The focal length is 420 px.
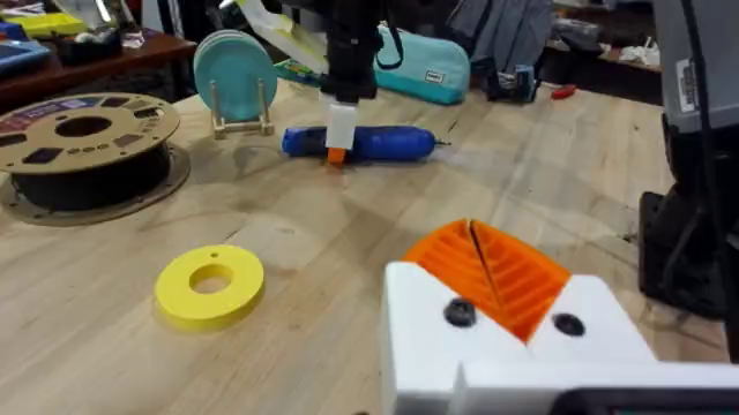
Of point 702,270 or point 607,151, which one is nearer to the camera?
point 702,270

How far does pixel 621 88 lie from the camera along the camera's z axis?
5.887 ft

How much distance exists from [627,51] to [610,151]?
141.2cm

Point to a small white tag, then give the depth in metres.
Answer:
(433, 78), 0.747 metres

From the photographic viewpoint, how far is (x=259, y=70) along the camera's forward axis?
61.7cm

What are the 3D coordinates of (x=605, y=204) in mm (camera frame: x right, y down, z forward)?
(297, -9, 522)

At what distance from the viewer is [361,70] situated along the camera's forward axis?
466 mm

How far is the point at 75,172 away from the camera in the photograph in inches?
15.77

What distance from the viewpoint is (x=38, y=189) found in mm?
432

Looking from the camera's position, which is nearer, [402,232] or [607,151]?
[402,232]

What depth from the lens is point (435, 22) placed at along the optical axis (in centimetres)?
176.2

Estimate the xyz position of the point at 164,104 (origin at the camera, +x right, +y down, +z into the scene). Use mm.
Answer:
(-254, -135, 529)

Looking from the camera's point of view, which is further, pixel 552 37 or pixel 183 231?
pixel 552 37

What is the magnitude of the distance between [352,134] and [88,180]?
28.6cm

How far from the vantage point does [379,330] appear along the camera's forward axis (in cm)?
34.8

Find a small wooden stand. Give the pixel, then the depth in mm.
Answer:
[219,130], 602 mm

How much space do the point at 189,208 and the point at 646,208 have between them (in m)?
0.525

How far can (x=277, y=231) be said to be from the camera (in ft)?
1.459

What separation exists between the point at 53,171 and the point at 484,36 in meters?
1.711
